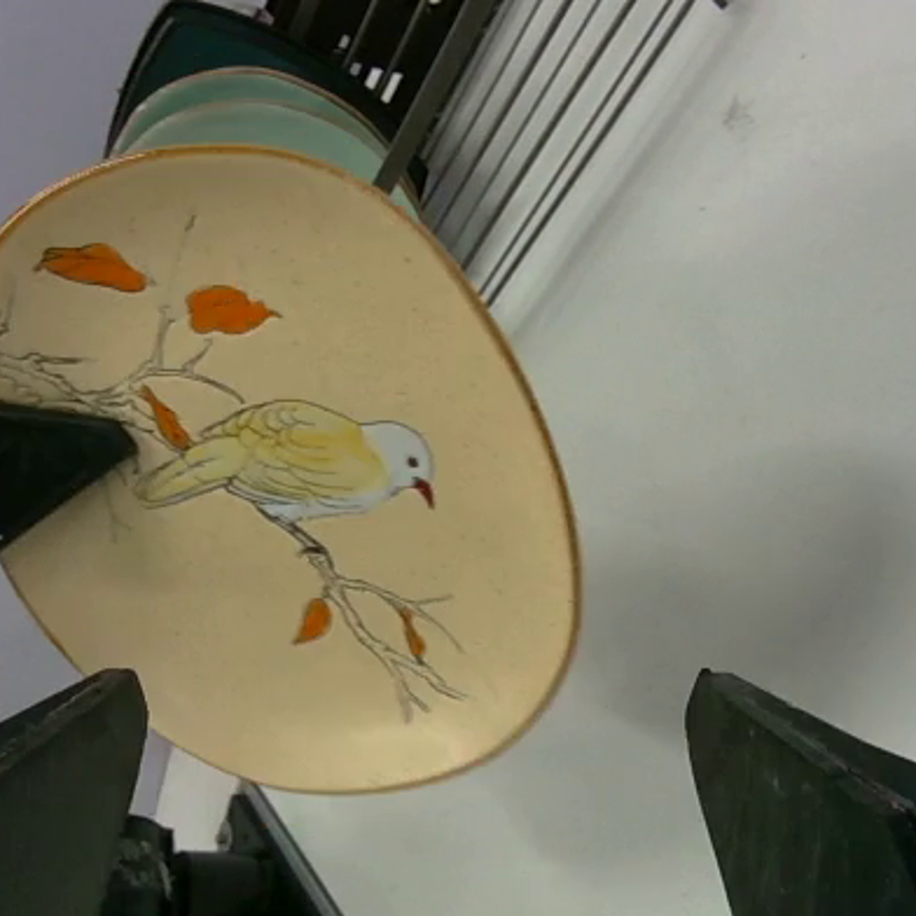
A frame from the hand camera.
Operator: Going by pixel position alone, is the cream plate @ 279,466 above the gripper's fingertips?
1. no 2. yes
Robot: 2
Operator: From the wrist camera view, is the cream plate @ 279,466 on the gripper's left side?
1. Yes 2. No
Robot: 1
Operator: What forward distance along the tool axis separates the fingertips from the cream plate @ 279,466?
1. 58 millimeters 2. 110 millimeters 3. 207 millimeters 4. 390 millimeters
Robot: 2
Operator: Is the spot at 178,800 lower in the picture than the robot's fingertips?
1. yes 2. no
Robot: 1
